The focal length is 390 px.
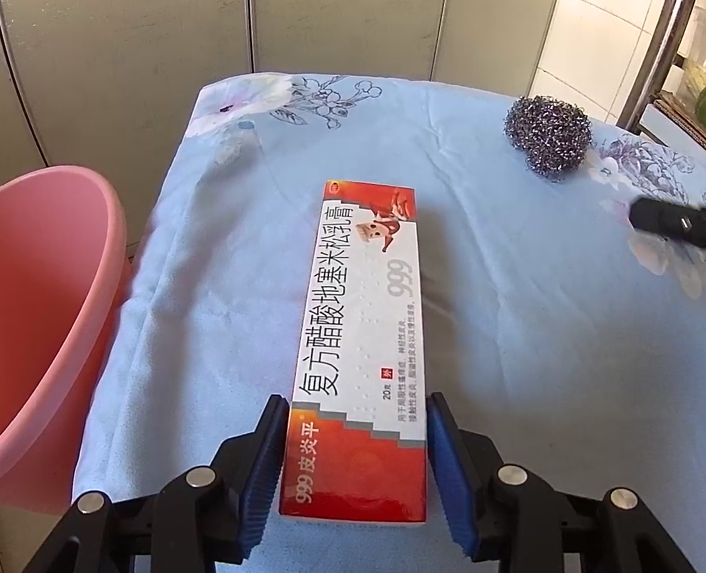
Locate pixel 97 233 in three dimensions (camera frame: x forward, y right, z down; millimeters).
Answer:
(224, -177, -39)

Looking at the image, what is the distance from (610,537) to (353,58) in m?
0.79

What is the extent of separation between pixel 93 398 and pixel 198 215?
0.10 metres

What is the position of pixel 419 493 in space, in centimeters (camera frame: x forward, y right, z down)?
(9.3, 1.8, 5.6)

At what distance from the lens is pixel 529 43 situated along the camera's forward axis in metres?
0.79

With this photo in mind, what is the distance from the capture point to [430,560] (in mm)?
99

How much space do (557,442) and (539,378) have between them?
0.093ft

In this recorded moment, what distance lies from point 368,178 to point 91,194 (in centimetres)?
17.1

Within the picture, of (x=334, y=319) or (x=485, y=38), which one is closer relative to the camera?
(x=334, y=319)

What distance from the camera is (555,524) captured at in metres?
0.06

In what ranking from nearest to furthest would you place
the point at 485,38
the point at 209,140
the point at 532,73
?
1. the point at 209,140
2. the point at 485,38
3. the point at 532,73

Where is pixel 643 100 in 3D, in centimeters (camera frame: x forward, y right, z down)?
(36.0, 38.4, -25.8)

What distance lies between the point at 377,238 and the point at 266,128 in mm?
130

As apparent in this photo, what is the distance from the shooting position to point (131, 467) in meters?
0.10

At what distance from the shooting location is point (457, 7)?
25.35 inches

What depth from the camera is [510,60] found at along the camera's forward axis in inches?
32.25

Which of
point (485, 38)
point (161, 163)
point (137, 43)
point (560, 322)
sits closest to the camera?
point (560, 322)

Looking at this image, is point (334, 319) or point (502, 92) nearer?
point (334, 319)

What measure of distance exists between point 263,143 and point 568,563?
0.26 meters

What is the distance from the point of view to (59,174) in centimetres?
19.8

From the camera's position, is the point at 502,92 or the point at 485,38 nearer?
the point at 485,38

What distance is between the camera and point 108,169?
57.1 centimetres

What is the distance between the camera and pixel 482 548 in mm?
61
